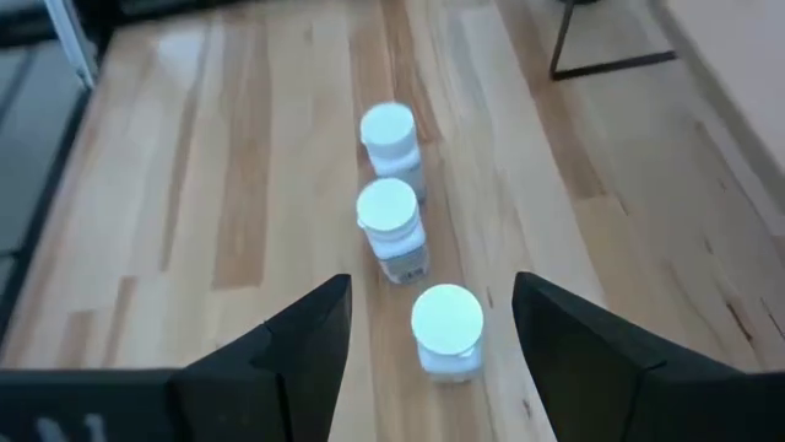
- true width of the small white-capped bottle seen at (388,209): 0.04 m
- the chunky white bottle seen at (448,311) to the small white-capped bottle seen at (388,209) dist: 0.08 m
